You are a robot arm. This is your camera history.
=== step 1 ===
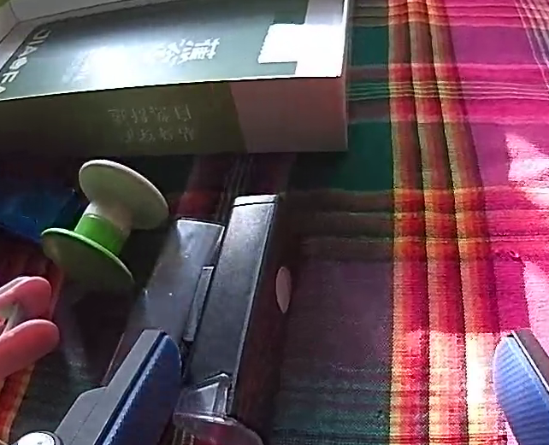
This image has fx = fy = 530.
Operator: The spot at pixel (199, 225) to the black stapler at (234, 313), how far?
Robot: 4.3 centimetres
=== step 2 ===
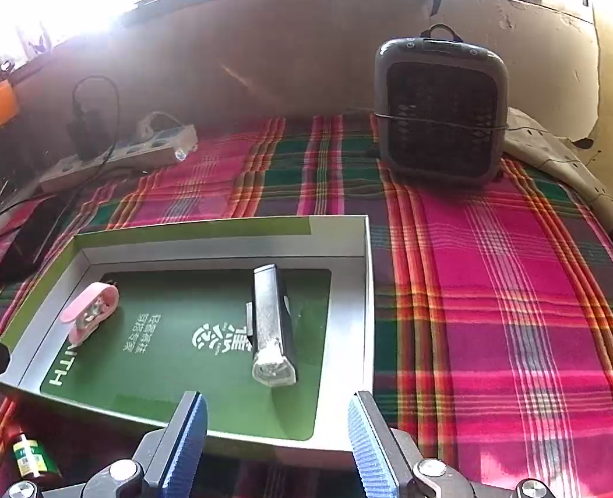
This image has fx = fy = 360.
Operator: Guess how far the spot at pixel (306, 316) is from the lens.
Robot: 21.1 centimetres
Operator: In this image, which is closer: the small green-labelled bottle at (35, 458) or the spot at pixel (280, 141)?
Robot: the small green-labelled bottle at (35, 458)
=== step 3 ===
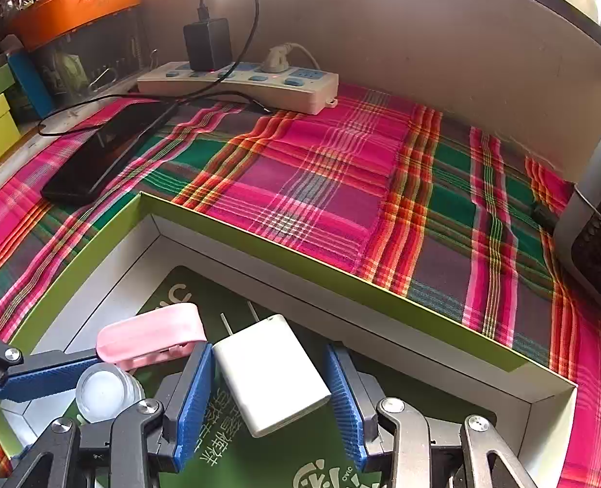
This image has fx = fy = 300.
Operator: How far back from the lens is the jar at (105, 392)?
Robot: 8.9 centimetres
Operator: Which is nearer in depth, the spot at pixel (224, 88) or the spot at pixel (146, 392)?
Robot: the spot at pixel (146, 392)
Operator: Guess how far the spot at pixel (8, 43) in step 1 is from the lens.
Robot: 30.4 centimetres
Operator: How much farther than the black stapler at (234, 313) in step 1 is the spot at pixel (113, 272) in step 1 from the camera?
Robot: 2.1 centimetres
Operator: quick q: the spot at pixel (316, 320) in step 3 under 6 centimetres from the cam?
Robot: nope
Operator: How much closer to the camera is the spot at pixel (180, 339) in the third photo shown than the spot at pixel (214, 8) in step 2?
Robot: 28.8 centimetres
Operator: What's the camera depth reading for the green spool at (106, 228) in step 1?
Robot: 15.7 centimetres
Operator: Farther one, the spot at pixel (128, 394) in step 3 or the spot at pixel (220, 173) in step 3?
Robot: the spot at pixel (220, 173) in step 3
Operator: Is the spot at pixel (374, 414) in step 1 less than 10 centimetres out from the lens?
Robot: nope
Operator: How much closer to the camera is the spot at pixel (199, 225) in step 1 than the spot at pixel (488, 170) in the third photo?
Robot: 7.2 centimetres
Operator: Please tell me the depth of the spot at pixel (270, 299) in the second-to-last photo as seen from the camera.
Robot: 18.8 centimetres
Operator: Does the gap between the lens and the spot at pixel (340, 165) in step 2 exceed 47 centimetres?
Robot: nope
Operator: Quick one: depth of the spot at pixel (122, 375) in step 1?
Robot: 9.7 centimetres
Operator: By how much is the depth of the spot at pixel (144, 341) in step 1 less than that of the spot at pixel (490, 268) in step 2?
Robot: 12.3 centimetres
